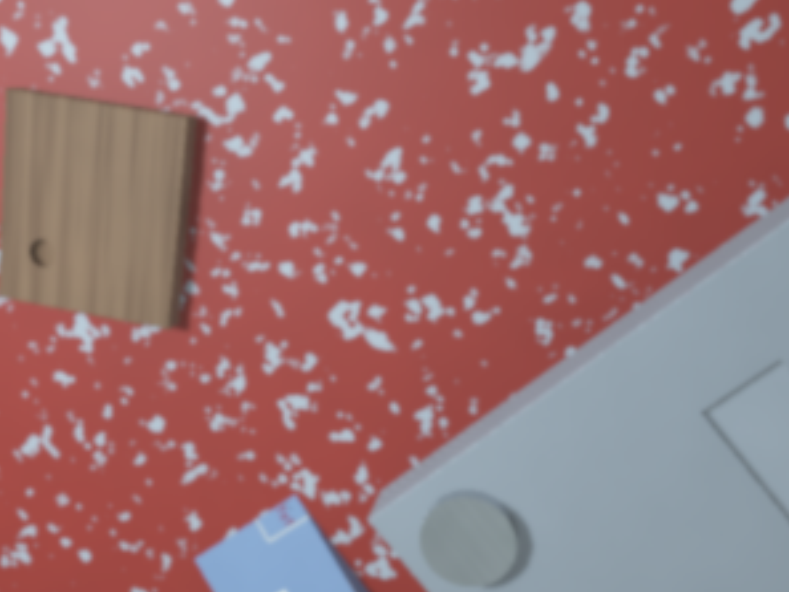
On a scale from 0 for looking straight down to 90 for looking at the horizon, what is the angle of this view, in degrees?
17
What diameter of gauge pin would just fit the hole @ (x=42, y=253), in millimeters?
11
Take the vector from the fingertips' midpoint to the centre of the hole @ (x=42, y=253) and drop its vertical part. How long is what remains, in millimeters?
174
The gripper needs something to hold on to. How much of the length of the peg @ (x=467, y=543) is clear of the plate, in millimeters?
7
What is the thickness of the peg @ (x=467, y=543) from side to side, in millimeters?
34
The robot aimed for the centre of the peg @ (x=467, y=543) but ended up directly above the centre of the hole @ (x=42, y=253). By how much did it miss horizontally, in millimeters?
187
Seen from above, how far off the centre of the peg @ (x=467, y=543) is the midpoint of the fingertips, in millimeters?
99
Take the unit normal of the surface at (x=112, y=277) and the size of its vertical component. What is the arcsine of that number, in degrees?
90
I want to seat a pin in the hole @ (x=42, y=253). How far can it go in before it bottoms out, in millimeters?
4
